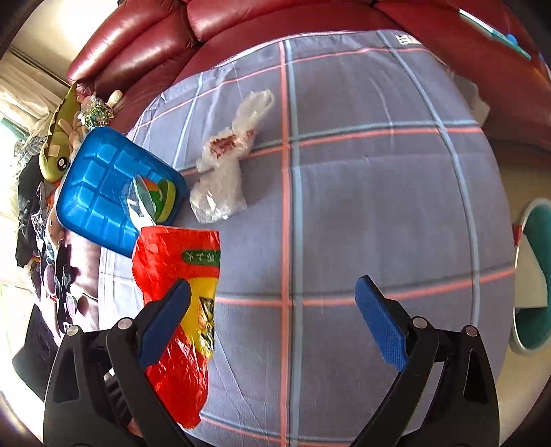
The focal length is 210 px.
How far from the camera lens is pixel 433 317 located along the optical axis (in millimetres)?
122

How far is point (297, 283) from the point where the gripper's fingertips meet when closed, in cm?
5.0

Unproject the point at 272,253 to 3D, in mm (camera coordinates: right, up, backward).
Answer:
(0, -29, -187)

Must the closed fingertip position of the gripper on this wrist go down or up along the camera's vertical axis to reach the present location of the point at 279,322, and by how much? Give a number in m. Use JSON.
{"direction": "down", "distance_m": 0.051}

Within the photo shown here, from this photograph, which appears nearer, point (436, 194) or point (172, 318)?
point (172, 318)

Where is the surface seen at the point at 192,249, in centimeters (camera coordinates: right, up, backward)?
(-6.1, -2.1, -15.3)

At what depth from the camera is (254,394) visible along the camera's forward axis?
155 millimetres

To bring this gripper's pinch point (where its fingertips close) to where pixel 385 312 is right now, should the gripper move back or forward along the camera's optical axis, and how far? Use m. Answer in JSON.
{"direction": "back", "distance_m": 0.055}

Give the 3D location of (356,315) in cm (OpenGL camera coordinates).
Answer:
(6.7, -7.4, -14.8)

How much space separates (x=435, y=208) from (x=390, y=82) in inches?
6.48

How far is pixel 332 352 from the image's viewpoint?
0.477ft

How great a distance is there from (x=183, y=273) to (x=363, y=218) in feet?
0.489

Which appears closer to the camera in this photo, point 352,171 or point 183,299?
point 183,299

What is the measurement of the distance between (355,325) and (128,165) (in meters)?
0.310

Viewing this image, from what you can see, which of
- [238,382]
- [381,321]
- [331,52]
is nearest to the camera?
[381,321]

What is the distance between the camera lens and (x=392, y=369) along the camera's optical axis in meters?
0.122

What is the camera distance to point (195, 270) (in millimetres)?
152

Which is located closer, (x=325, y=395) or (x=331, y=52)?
(x=325, y=395)

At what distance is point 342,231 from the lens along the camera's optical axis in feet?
0.557

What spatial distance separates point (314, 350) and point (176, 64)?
0.919 meters

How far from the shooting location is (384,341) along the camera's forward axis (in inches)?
2.75

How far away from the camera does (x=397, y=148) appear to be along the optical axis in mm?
167

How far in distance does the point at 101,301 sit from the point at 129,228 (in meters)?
0.190

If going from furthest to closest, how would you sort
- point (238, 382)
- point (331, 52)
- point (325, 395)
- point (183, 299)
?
point (331, 52) > point (238, 382) > point (325, 395) > point (183, 299)

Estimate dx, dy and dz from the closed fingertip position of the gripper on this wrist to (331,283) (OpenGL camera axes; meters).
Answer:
(0.047, -0.014, -0.033)

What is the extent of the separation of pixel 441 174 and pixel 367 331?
0.154 meters

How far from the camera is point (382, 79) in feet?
0.624
